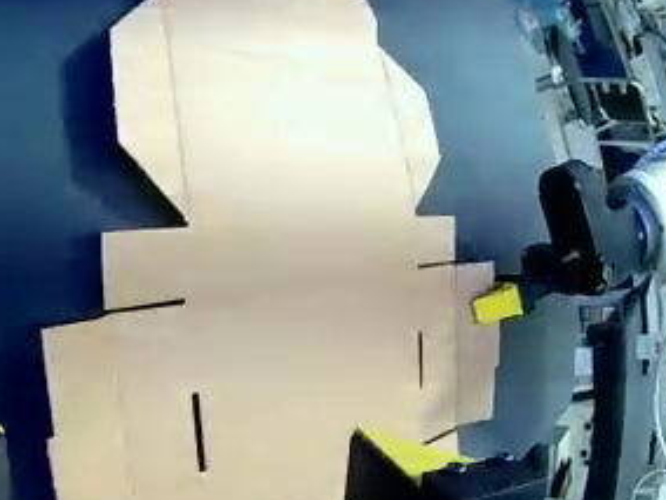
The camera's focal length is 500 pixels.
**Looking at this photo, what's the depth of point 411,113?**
Estimated at 421mm.

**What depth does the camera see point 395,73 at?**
Somewhere near 416mm.

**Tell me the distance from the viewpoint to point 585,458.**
3263mm.

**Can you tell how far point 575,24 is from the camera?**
Close to 3279mm.

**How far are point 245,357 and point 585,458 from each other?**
Roughly 3958mm in a straight line.

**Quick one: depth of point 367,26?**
Roughly 400mm from the viewpoint.

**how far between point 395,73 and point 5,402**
~383mm

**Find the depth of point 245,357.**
About 262mm.

